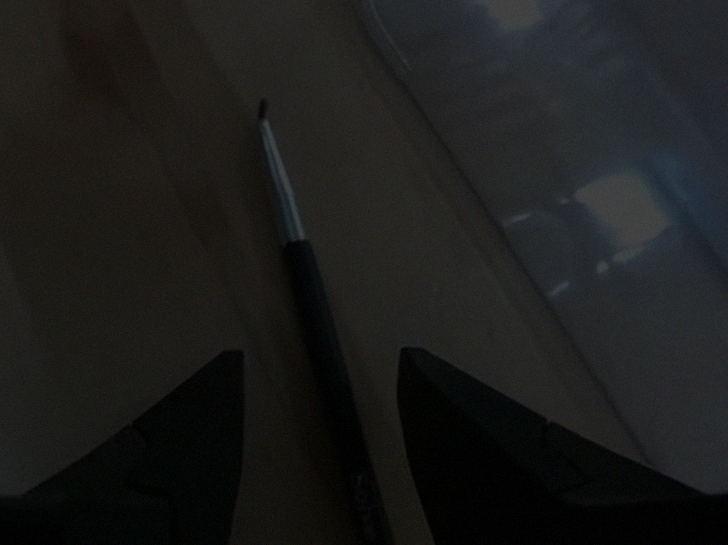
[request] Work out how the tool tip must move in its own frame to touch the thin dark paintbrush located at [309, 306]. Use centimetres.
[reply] 0.4 left, 0.8 up and 1.9 forward
